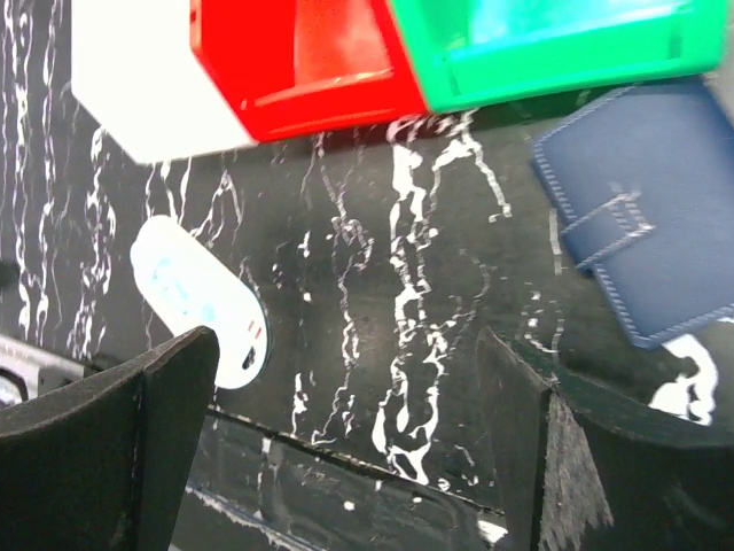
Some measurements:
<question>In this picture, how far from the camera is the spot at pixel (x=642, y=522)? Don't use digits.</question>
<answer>six centimetres</answer>
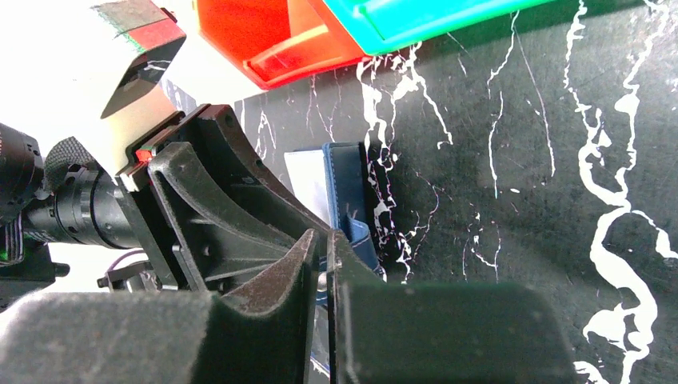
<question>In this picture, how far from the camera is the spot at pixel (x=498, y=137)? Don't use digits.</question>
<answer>eighteen centimetres</answer>
